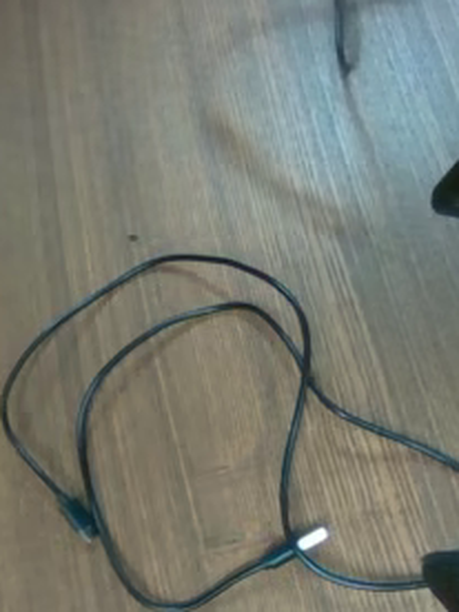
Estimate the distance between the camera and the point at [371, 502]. roughly 0.321 meters
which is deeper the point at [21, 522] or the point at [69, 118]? the point at [69, 118]
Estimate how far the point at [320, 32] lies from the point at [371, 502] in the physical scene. roughly 0.272 meters
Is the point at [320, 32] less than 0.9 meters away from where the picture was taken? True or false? true
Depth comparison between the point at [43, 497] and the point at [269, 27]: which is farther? the point at [269, 27]
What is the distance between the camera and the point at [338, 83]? roughly 0.418 meters
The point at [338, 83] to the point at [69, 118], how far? roughly 0.170 meters
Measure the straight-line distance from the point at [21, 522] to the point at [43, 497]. roughly 0.017 meters
